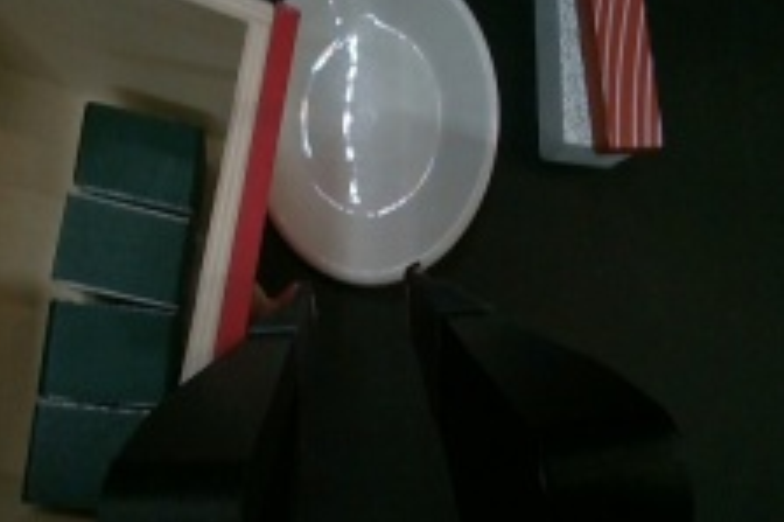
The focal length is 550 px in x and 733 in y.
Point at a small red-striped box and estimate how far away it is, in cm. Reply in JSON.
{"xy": [617, 64], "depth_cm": 22.5}
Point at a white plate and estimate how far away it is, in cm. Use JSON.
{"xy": [393, 120], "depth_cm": 23.6}
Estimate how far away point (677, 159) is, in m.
0.26
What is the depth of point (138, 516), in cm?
6.9
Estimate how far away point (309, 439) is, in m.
0.22
